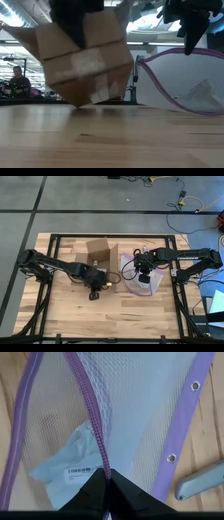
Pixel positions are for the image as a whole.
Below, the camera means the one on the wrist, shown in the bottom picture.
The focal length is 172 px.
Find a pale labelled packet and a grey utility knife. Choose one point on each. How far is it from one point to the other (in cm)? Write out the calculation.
Pale labelled packet: pixel (73, 471), depth ≈ 24.2 cm
Grey utility knife: pixel (218, 474), depth ≈ 24.8 cm
Difference in the image plane ≈ 21.3 cm
Depth difference = 24.8 − 24.2 = 0.6 cm
Total distance = √(difference in the image plane² + depth difference²) = √(21.3² + 0.6²) = 21.3 cm
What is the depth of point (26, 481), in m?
0.256
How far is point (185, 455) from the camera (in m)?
0.263
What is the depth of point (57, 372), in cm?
23.9
